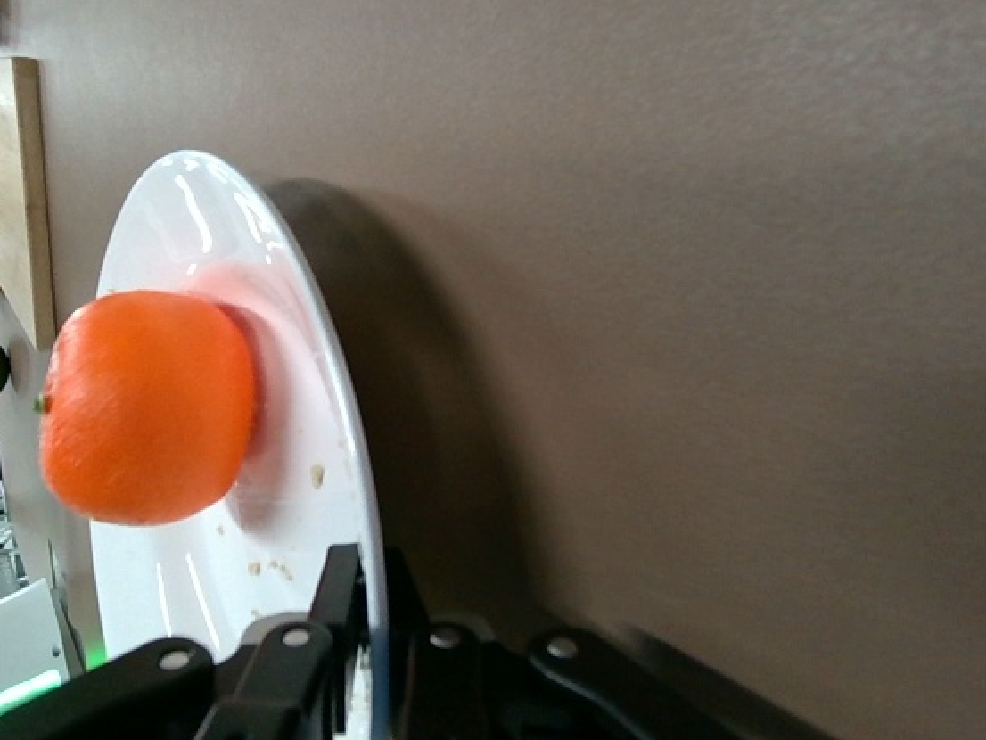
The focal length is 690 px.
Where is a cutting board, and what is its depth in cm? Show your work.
Location: (11, 81)
Endpoints: (7, 59), (24, 330)
Span in pixels = sqrt((24 - 7)^2 + (330 - 59)^2) = 272 px
Real span: about 21.9 cm
Depth = focal length * real span / span in pixels = 690 * 21.9 / 272 = 55.6 cm
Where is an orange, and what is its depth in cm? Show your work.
Location: (150, 384)
Endpoints: (143, 522), (153, 291)
Span in pixels = sqrt((153 - 143)^2 + (522 - 291)^2) = 231 px
Real span: about 6.7 cm
Depth = focal length * real span / span in pixels = 690 * 6.7 / 231 = 20.0 cm
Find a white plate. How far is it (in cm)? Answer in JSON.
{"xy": [197, 229], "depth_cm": 21.1}
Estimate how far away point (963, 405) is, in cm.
7.8
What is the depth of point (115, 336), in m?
0.19
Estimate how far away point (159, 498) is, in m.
0.19
